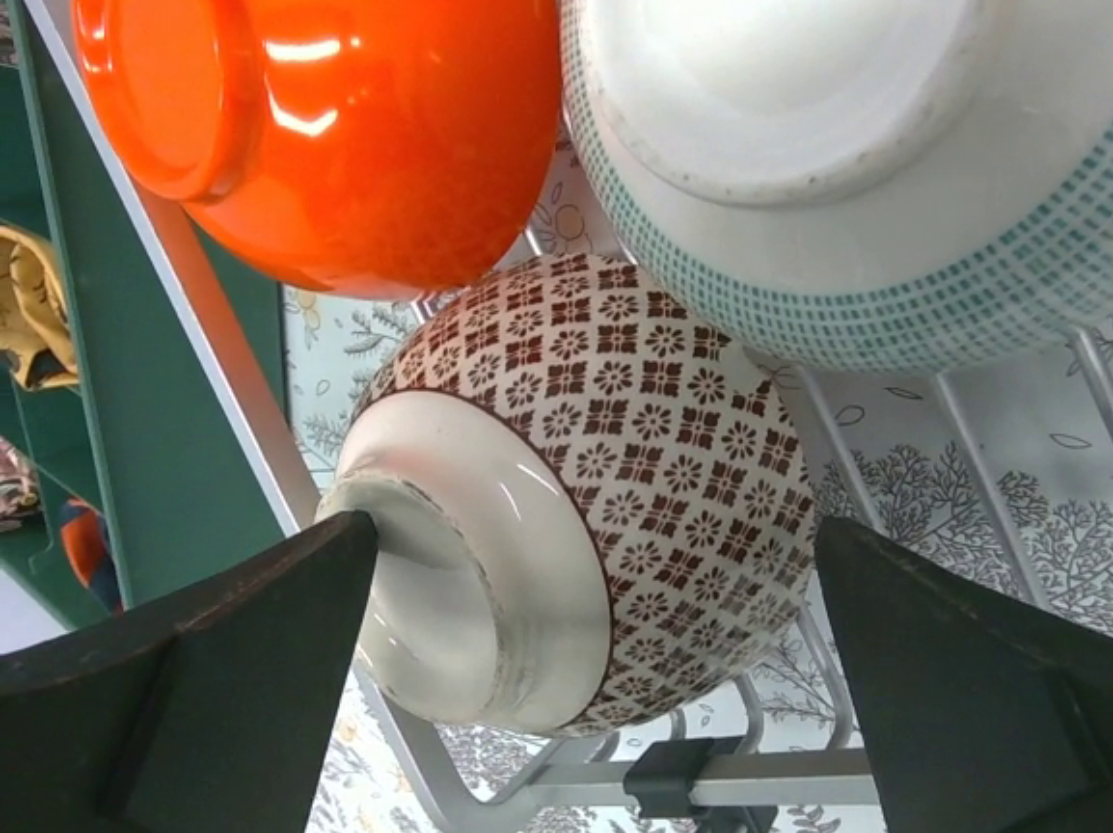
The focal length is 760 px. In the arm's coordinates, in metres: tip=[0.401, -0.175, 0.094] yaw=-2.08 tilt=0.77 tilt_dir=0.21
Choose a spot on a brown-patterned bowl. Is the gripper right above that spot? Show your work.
Brown-patterned bowl: pixel (635, 425)
Where the gripper would land: (595, 532)
Offset right in the image: about 0.010 m
Offset up in the image: about 0.025 m
Image right, in the arm's axes = (cos(yaw), sin(yaw)) = (cos(-2.08), sin(-2.08)) = (-0.487, -0.873)
Image up, in the arm's axes = (-sin(yaw), cos(yaw)) = (0.873, -0.487)
Move = offset right * image right + offset up * image up = 0.010 * (-0.487, -0.873) + 0.025 * (0.873, -0.487) = (0.017, -0.021) m
Goal = tip + move = (0.401, -0.175) + (0.017, -0.021) = (0.418, -0.196) m
Distance to move = sqrt(0.017^2 + (-0.021)^2) = 0.027 m
Lined up (within 0.02 m)? 0.027 >= 0.02, so no
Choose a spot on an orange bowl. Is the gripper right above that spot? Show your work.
Orange bowl: pixel (338, 116)
Where the gripper would land: (595, 532)
Offset right in the image: about -0.048 m
Offset up in the image: about 0.078 m
Image right, in the arm's axes = (cos(yaw), sin(yaw)) = (cos(-2.08), sin(-2.08)) = (-0.487, -0.873)
Image up, in the arm's axes = (-sin(yaw), cos(yaw)) = (0.873, -0.487)
Move = offset right * image right + offset up * image up = -0.048 * (-0.487, -0.873) + 0.078 * (0.873, -0.487) = (0.091, 0.004) m
Goal = tip + move = (0.401, -0.175) + (0.091, 0.004) = (0.492, -0.171) m
Distance to move = sqrt(0.091^2 + 0.004^2) = 0.091 m
Lined up (within 0.02 m)? 0.091 >= 0.02, so no
